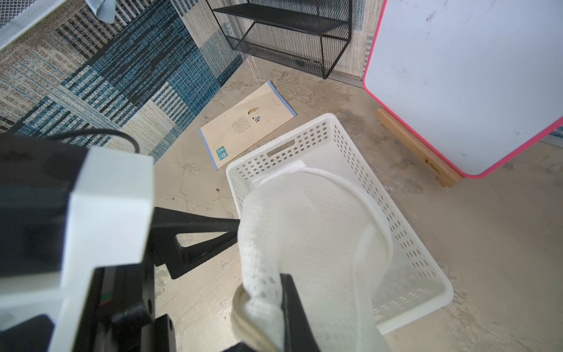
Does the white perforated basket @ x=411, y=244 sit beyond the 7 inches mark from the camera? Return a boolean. true
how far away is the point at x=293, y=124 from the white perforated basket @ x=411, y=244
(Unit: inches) 14.3 inches
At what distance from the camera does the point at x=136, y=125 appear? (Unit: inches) 23.1 inches
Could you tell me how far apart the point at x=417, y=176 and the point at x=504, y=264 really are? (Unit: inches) 6.9 inches
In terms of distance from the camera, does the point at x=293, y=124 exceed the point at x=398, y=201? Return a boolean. true
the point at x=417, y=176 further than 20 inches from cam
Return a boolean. false
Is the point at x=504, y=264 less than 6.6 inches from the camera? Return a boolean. false
